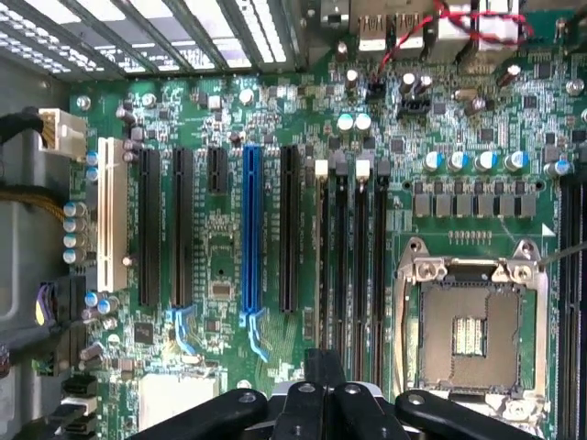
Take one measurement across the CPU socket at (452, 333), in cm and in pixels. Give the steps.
Real size ≈ 7.8 cm
Opposite edges: (394, 333), (547, 335)
Size in pixels = sqrt((547 - 394)^2 + (335 - 333)^2) = 153 px
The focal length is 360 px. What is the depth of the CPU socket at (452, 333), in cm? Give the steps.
Depth = focal length * real size / size in pixels = 360 * 7.8 / 153 = 18.4 cm
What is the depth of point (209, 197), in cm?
20.8
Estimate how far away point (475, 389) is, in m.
0.189
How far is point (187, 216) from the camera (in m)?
0.206
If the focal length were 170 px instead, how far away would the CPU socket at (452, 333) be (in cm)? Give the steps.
Depth = focal length * real size / size in pixels = 170 * 7.8 / 153 = 8.7 cm
